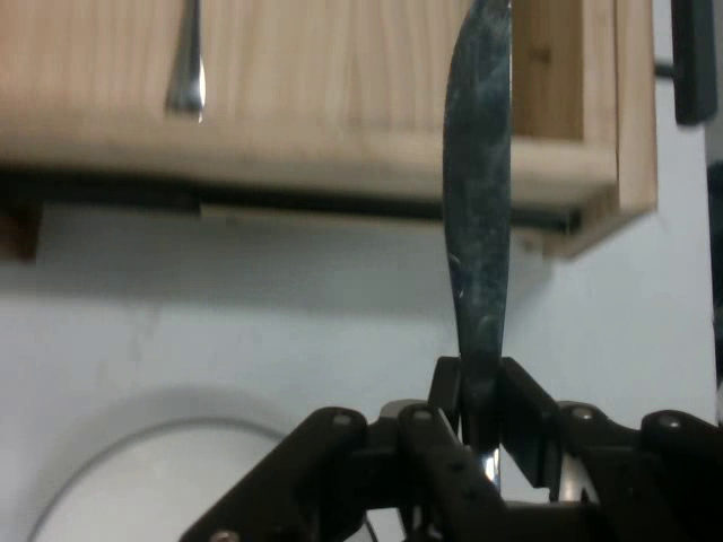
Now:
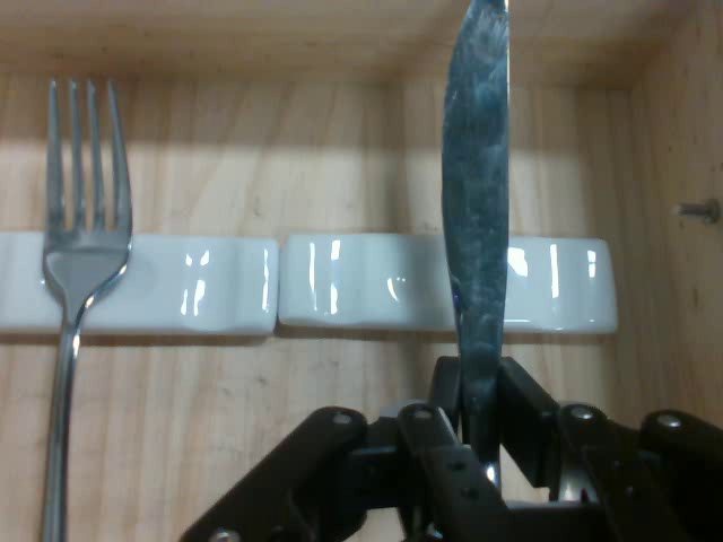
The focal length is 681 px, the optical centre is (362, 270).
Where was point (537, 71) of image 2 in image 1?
out of view
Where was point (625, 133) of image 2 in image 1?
out of view
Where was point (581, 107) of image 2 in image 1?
out of view
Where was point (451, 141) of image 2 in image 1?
moved
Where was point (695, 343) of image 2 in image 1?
out of view
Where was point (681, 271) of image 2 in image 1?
out of view
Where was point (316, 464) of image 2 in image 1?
on the gripper
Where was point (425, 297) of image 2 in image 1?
out of view
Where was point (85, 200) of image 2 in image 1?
out of view
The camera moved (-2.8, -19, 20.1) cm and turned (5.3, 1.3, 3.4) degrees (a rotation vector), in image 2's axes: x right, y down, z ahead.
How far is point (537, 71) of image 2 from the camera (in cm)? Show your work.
Match in image 1: out of view, so can't triangulate
Depth by eye ≈ 25.6 cm
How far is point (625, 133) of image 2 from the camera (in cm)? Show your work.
Match in image 1: out of view, so can't triangulate
Depth by eye ≈ 26.2 cm
